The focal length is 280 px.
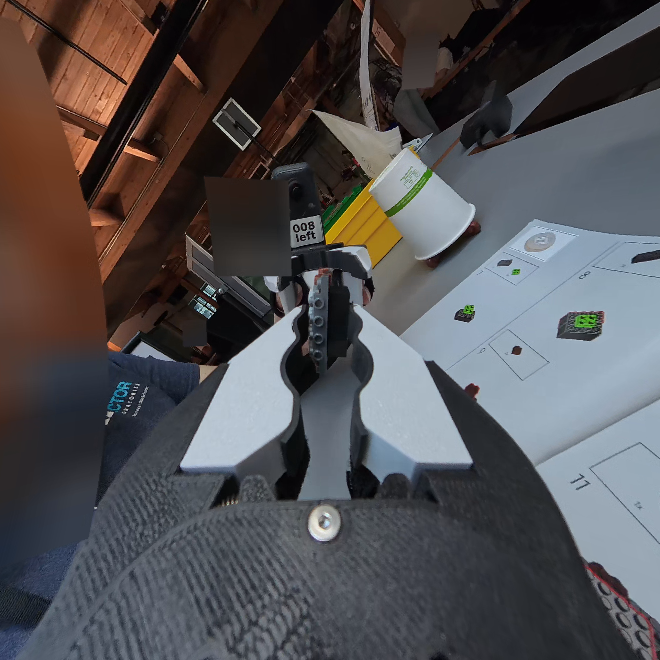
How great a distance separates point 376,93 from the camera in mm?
3876

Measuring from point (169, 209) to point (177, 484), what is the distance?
5.83 meters

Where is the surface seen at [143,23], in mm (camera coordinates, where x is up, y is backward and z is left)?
(2923, -2638, 1777)

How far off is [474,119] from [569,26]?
79.32 inches

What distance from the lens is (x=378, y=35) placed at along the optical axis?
4.15 m

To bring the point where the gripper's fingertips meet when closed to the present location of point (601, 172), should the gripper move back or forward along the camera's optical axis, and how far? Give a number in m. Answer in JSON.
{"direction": "forward", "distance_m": 0.083}

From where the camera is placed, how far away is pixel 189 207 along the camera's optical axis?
4.79 m

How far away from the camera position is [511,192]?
33.2 cm

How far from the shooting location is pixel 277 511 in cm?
5.2

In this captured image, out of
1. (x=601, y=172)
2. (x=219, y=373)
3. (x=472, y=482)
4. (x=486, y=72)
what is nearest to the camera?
(x=472, y=482)

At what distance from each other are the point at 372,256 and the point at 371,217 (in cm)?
7.5

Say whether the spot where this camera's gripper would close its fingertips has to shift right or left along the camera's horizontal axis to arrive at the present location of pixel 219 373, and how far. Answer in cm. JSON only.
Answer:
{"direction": "left", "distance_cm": 3.4}

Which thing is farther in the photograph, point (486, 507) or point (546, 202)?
point (546, 202)

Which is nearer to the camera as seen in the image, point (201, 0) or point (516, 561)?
point (516, 561)

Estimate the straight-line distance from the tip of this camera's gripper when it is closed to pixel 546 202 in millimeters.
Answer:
265

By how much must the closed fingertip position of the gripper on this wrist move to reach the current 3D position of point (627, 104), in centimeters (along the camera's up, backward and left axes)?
(20.2, -11.1, -28.6)

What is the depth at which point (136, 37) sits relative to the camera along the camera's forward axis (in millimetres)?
3025

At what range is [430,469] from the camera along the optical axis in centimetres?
6.3

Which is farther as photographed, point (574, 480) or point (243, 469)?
point (574, 480)

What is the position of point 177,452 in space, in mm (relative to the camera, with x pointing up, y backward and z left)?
(-29, -66, 36)

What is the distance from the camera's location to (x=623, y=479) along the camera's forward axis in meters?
0.11

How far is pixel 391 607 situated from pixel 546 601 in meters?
0.02

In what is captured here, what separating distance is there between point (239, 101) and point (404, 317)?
5476mm

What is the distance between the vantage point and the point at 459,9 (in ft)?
15.01

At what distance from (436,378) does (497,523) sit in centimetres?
4.0

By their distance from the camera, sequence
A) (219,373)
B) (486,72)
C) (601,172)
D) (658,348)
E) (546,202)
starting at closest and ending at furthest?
(219,373) → (658,348) → (601,172) → (546,202) → (486,72)

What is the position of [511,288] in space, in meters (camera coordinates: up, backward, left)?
(0.034, -0.232, -0.152)
